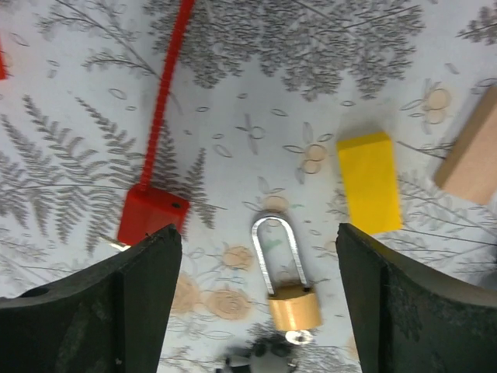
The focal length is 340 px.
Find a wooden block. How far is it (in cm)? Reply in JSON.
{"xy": [491, 144], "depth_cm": 15.0}
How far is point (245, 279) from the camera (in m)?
0.212
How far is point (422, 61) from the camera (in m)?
0.149
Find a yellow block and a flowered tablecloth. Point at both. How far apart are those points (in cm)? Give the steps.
Yellow block: at (370, 183), depth ≈ 16.3 cm
Flowered tablecloth: at (254, 116), depth ≈ 16.7 cm
Offset across the image ≈ 6.5 cm
Depth offset = 16.7 - 16.3 = 0.4 cm
Distance = sqrt(offset across the image^2 + depth offset^2) = sqrt(6.5^2 + 0.4^2) = 6.5 cm
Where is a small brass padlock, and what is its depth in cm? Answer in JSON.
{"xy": [286, 289], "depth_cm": 20.8}
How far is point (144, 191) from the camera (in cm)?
17.8
